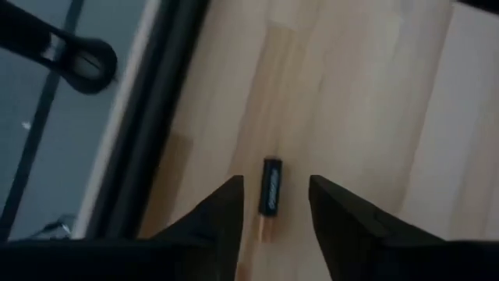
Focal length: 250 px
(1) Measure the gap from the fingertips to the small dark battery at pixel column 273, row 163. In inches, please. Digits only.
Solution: 0.7
